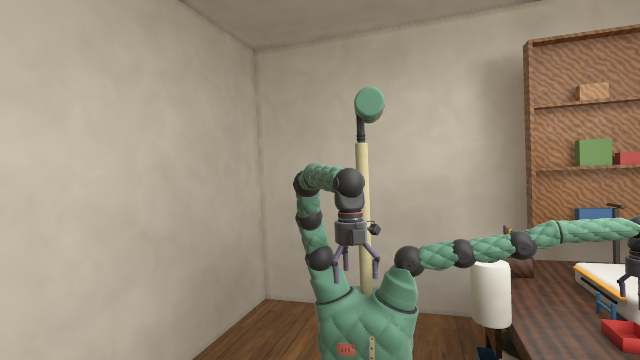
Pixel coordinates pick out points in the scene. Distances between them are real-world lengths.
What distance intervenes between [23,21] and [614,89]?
382.6cm

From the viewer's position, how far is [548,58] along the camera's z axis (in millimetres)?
2579

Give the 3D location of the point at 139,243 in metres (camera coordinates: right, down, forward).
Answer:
(-1.254, 0.441, 2.247)

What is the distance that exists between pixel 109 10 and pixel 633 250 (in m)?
2.897

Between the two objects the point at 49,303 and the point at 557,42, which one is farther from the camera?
the point at 557,42

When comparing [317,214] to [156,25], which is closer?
[317,214]

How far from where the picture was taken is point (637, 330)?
1339 millimetres

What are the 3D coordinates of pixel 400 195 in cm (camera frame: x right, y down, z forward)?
(84.9, 16.3, 340.9)

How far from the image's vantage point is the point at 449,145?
3.242 meters

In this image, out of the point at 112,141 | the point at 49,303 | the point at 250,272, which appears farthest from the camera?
the point at 250,272

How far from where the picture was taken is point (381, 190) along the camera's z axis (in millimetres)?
3467

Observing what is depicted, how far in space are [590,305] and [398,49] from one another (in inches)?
105.65

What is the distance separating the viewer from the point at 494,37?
3.082 meters

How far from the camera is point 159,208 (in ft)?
7.958

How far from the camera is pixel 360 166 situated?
130.9 cm

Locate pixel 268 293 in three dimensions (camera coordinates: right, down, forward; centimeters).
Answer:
(-62.7, 138.2, 393.5)

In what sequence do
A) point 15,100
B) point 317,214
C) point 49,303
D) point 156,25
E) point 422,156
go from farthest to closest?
point 422,156 → point 156,25 → point 49,303 → point 15,100 → point 317,214

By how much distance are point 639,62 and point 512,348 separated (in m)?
2.320

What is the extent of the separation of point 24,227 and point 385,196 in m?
2.852

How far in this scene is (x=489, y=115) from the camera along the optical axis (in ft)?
10.242

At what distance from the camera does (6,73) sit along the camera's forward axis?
1557 mm

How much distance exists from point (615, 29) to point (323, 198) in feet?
9.215

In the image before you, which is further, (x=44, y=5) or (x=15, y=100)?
(x=44, y=5)
